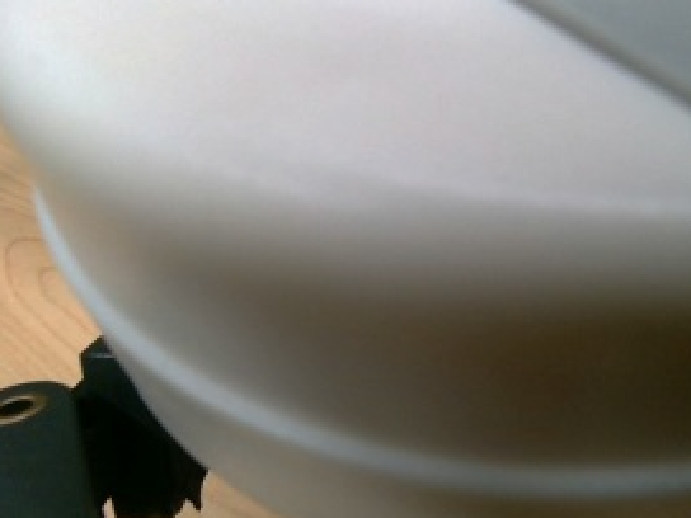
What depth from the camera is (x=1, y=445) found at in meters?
0.06

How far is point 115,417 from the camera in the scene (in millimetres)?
77

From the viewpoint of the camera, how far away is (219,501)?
12.9 centimetres

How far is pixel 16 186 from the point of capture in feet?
0.76

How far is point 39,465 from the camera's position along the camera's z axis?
6.1 cm

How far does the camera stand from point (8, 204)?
0.22 meters

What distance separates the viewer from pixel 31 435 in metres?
0.07

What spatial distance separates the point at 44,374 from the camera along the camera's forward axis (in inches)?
6.72

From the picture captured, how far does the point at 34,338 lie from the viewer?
0.589 ft
